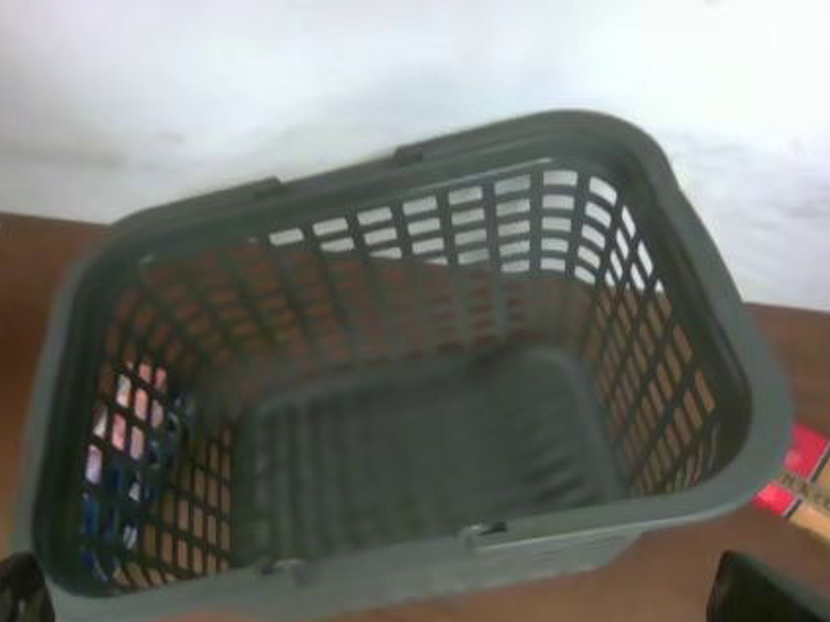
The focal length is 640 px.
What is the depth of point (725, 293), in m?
0.36
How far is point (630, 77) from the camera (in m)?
0.50
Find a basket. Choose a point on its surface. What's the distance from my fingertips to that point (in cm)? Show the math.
Where the fingertips would meet: at (383, 585), depth ~ 9.5 cm
Basket: at (411, 375), depth ~ 65.6 cm
Forward = object depth - fingertip depth = 65.6 - 9.5 = 56.1 cm
Right of the fingertips ~ 2.7 cm
Down from the fingertips ~ -1.0 cm
Distance = sqrt(forward**2 + right**2 + down**2) = sqrt(56.1**2 + 2.7**2 + (-1.0)**2) = 56.2 cm
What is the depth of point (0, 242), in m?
0.96
